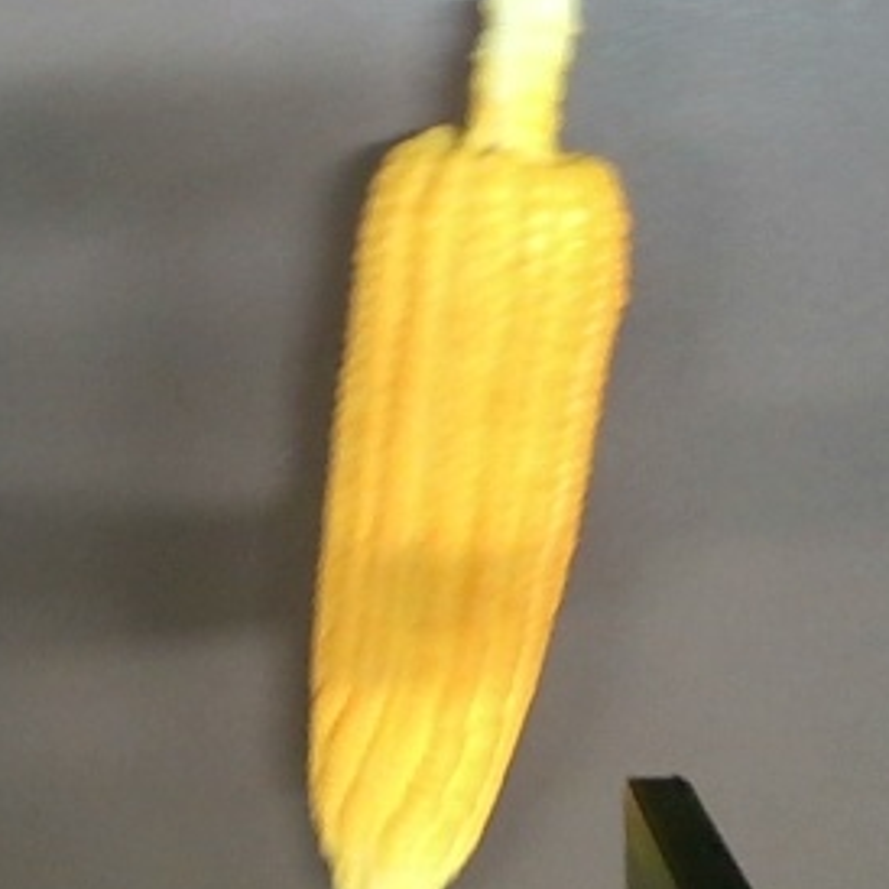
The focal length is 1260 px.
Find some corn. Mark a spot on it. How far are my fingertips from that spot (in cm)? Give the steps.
Where the fingertips would meet: at (259, 796), depth ≈ 16.4 cm
Corn: at (488, 293), depth ≈ 22.5 cm
Ahead = object depth − fingertip depth = 22.5 − 16.4 = 6.1 cm
Right of the fingertips ≈ 3.7 cm
Down from the fingertips ≈ -6.8 cm
Total distance = √(ahead² + right² + down²) = √(6.1² + 3.7² + (-6.8)²) = 9.9 cm
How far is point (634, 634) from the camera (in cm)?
28.3
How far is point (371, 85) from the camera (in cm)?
25.6
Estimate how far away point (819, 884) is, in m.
0.297
